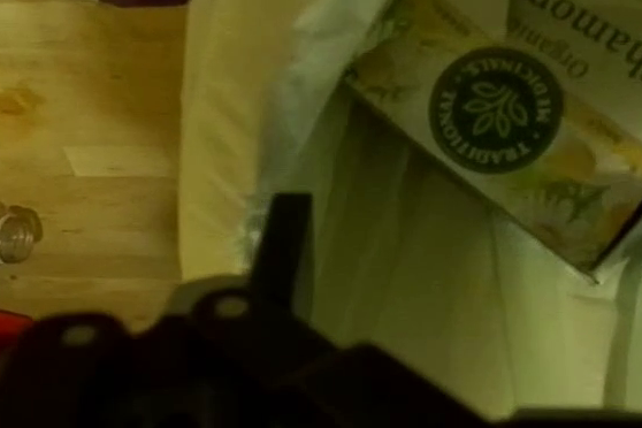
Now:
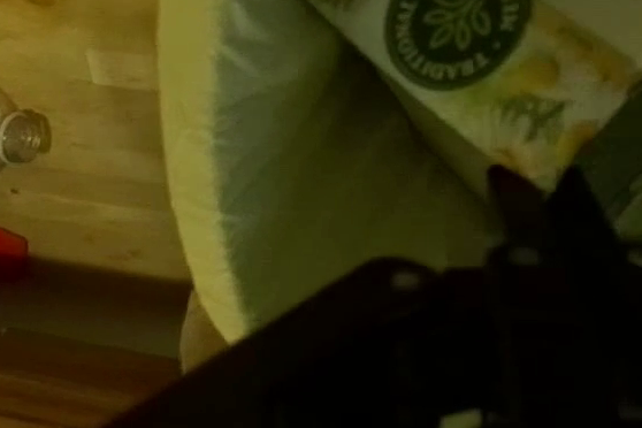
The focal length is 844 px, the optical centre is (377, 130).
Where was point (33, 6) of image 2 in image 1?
[7, 115]
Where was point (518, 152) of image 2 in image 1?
moved
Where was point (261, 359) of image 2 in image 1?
on the gripper
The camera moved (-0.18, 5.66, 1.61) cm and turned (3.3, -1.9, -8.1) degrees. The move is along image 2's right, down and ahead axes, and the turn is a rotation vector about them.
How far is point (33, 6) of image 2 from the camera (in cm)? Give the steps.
Match in image 1: (7, 115)
Lens distortion: small
With the camera's turn undone = (7, 115) rotated by (-3.3, 1.9, 8.1) degrees = (42, 114)
Disparity in y = 114 − 6 = 108 px
Pixels from centre = 114 − 130 = -16 px
Depth = (focal length × move down − pixels from centre × move ahead) ÷ disparity = (844 × 5.66 − (-16) × 1.61) ÷ 108 = (4777.04 − (-25.76)) ÷ 108 = 4802.8 ÷ 108 = 44.5 cm
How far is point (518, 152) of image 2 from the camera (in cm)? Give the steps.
Match in image 1: it moved, so can't triangulate
Estimated depth ≈ 15.5 cm
